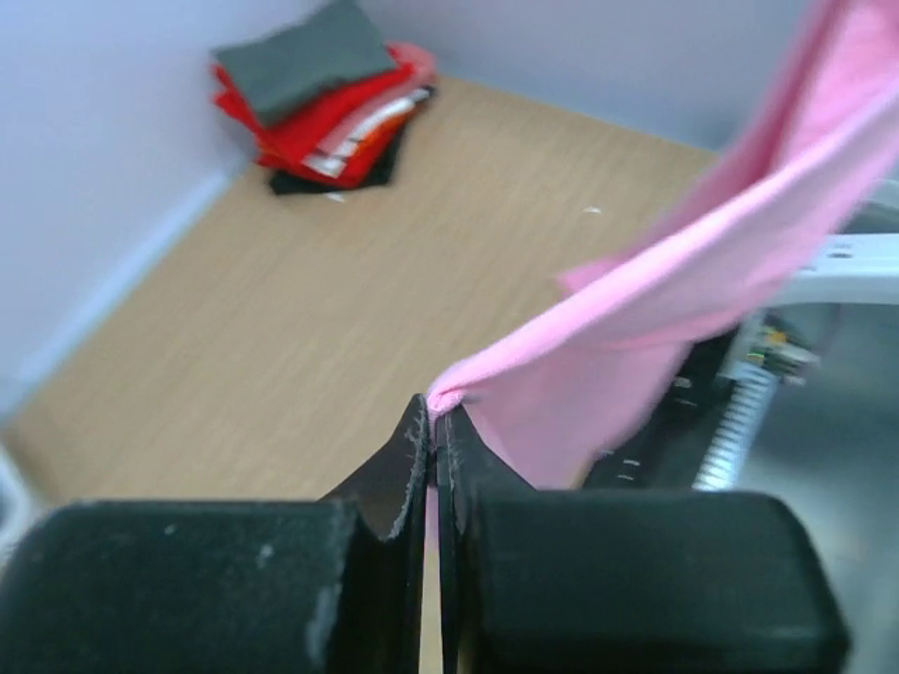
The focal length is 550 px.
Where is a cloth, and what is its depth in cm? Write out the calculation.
Location: (278, 70)
Opposite edges: (238, 90), (374, 27)
Apparent size = sqrt((374 - 238)^2 + (90 - 27)^2) = 150 px
True size: about 21.6 cm
Distance = focal length * true size / apparent size = 550 * 21.6 / 150 = 79.2 cm
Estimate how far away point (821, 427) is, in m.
0.573
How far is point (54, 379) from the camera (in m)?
0.772
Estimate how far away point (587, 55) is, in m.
0.793
